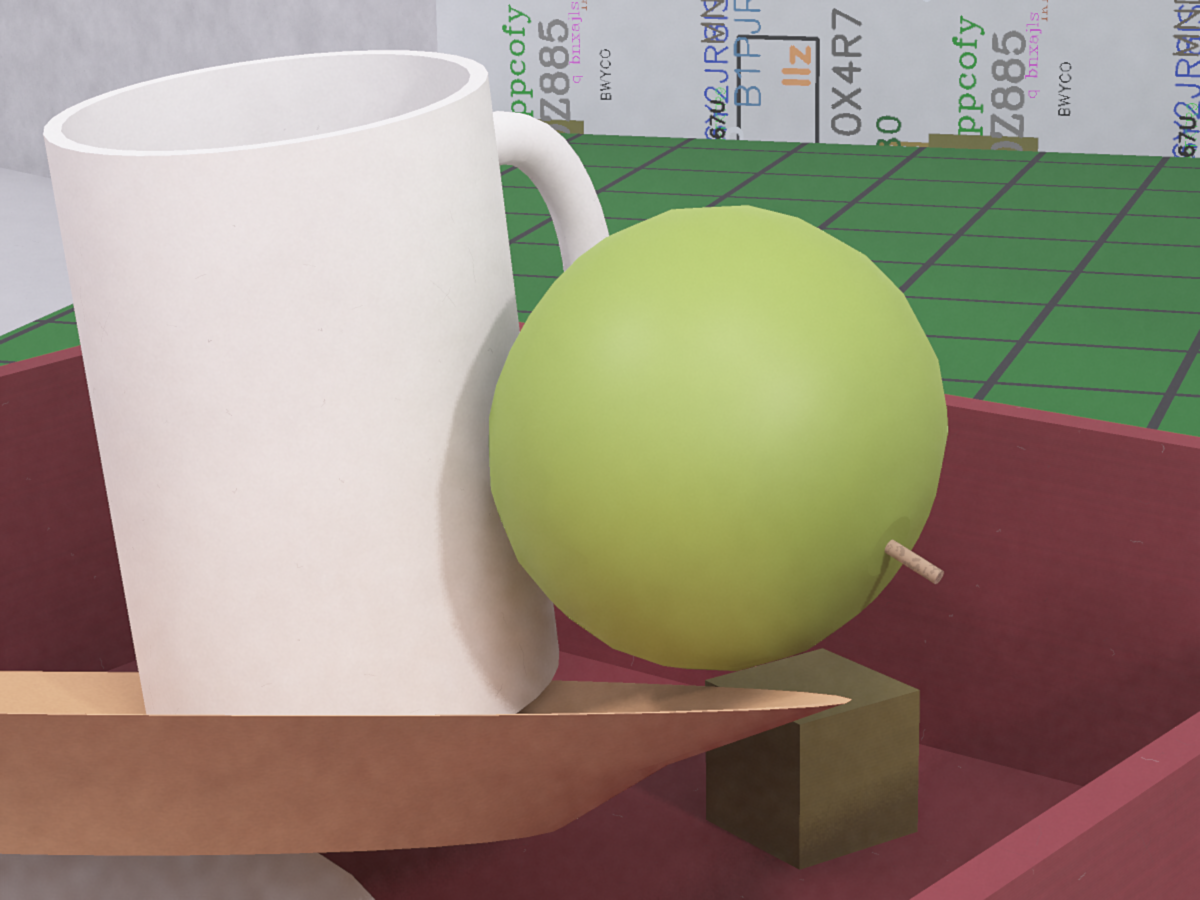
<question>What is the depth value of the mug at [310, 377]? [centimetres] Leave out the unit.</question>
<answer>46.2</answer>
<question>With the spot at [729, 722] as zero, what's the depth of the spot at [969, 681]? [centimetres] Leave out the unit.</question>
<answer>17.9</answer>
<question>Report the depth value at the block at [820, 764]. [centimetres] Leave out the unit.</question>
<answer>50.6</answer>
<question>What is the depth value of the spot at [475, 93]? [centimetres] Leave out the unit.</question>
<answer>47.3</answer>
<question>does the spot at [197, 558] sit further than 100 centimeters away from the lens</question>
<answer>No.</answer>
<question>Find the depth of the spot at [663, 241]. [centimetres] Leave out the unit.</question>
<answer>45.5</answer>
